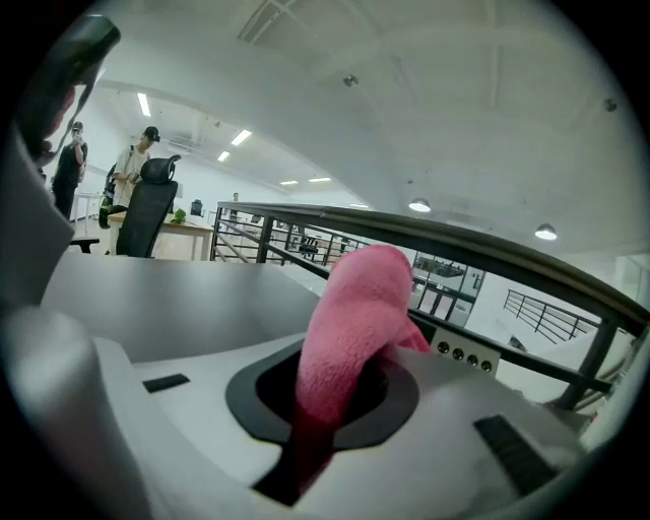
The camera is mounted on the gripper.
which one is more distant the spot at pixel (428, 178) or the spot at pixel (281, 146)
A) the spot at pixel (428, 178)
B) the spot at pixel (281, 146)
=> A)
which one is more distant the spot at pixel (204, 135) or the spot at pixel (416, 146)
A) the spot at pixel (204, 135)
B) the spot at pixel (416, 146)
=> A)
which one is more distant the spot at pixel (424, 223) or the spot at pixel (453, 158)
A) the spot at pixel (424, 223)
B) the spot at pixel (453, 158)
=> B)
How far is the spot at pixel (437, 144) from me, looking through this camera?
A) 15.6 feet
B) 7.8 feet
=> B)
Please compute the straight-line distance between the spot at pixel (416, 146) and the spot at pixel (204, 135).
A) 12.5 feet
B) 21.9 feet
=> B)
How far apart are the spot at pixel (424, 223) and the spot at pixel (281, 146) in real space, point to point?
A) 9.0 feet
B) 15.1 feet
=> A)
